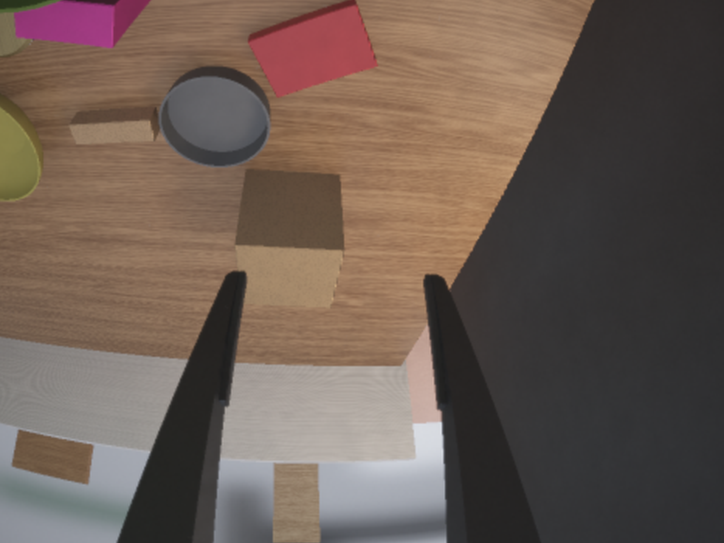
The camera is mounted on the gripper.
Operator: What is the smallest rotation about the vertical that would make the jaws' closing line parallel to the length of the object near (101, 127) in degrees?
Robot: About 3°
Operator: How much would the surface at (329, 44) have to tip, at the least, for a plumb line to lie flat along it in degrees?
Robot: About 90°
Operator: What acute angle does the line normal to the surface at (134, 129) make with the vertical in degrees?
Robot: About 2°
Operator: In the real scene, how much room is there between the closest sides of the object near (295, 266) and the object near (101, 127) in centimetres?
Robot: About 9.2 centimetres
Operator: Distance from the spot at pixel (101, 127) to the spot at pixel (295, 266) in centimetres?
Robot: About 21.2 centimetres
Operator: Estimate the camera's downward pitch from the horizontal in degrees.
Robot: About 34°
